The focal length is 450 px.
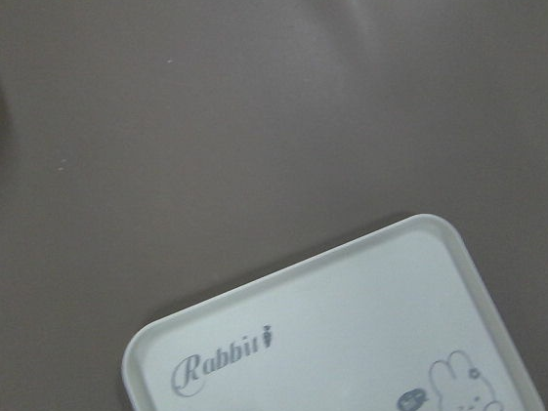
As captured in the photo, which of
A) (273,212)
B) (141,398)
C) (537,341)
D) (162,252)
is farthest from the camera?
(537,341)

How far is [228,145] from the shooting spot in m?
0.394

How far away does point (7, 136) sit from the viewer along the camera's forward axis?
0.357m

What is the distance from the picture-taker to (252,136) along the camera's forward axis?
401 millimetres

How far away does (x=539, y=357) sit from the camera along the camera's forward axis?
1.352 ft

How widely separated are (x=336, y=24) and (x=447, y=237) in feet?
0.753

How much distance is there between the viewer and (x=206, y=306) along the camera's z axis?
1.172ft

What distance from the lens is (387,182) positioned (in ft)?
1.375

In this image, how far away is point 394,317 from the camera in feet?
1.278

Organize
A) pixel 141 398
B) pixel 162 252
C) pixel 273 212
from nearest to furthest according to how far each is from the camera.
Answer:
pixel 141 398, pixel 162 252, pixel 273 212

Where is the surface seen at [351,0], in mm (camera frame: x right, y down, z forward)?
(77, -205, 456)

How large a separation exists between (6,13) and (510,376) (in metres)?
0.533

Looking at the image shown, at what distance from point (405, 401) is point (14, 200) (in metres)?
0.352

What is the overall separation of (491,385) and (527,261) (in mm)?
121

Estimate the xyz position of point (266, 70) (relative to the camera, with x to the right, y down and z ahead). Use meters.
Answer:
(-0.007, -0.124, 0.418)

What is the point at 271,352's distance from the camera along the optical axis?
36.1 centimetres

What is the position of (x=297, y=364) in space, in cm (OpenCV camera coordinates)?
(1.9, 12.7, 36.4)

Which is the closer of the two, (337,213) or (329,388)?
(329,388)

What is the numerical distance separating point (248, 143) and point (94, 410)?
0.796 feet

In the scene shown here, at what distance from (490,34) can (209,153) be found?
329 millimetres

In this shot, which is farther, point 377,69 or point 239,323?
point 377,69

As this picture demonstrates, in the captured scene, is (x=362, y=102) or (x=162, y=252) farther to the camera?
(x=362, y=102)

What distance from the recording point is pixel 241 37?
0.420 m
